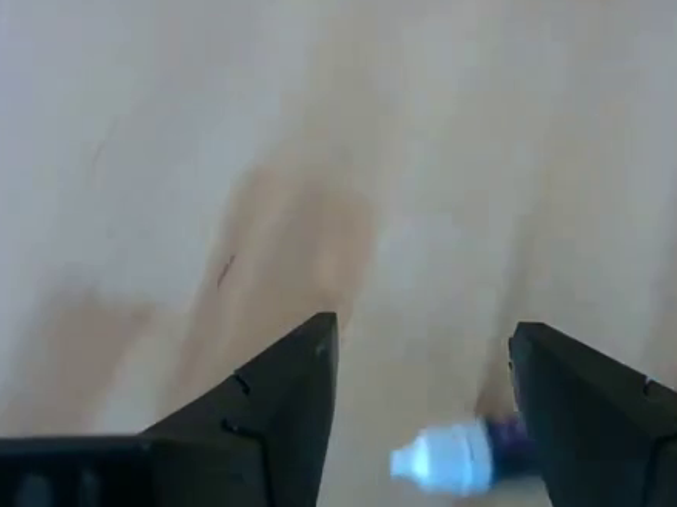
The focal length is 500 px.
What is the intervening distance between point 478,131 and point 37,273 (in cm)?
13.9

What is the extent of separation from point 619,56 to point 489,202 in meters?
0.072

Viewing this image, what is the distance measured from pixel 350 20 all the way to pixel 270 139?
47 mm

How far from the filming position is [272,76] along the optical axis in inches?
6.21

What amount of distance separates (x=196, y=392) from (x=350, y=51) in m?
0.115

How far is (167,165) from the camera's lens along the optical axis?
0.154 metres

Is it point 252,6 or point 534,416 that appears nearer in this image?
point 534,416

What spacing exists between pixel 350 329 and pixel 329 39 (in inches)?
3.63

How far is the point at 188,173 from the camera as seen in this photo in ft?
0.505

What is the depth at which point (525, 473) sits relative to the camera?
14.8 cm

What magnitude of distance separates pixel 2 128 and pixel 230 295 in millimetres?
81

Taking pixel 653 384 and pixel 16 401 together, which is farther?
pixel 16 401

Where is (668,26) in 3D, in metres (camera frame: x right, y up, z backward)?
(0.118, 0.081, -0.167)

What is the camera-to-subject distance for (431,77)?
0.527ft

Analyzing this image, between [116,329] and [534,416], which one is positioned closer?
[534,416]

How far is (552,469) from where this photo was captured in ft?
0.272

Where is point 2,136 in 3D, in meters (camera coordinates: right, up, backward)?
(-0.097, 0.034, -0.152)

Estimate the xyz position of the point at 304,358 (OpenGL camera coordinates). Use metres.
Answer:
(-0.005, -0.017, -0.081)

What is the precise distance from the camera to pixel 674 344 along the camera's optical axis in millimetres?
158

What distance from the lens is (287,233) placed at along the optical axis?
6.07 inches

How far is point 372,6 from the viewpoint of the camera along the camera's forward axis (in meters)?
0.162
